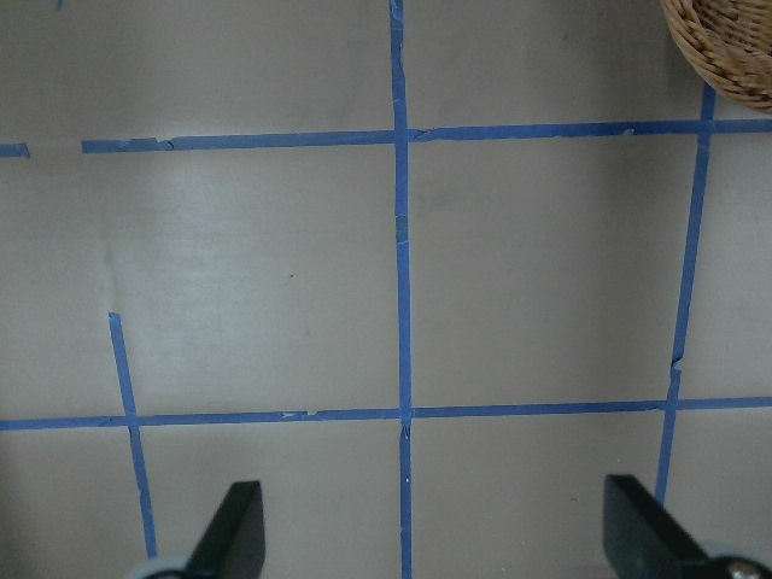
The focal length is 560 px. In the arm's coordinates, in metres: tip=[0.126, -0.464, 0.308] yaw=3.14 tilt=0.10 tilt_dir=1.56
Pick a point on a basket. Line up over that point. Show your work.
Basket: at (738, 60)
Spot straight below the gripper: (403, 280)
Gap right in the picture ≈ 0.235 m
Gap up in the picture ≈ 0.158 m
Picture right, in the arm's axes = (cos(yaw), sin(yaw)) = (cos(3.14), sin(3.14)) = (-1.000, 0.002)
Picture up, in the arm's axes = (-sin(yaw), cos(yaw)) = (-0.002, -1.000)
Move = gap right * picture right + gap up * picture up = 0.235 * (-1.000, 0.002) + 0.158 * (-0.002, -1.000) = (-0.235, -0.158) m
New position = tip + move = (0.126, -0.464) + (-0.235, -0.158) = (-0.109, -0.622) m
Length of the move = sqrt((-0.235)^2 + (-0.158)^2) = 0.283 m
Already lined up (within 0.02 m)? 0.283 >= 0.02, so no
